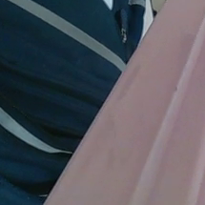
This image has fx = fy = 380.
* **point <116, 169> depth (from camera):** 0.063m
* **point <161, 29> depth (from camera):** 0.090m
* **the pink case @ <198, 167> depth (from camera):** 0.059m
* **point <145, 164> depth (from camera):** 0.062m
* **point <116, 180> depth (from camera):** 0.061m
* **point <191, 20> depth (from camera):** 0.089m
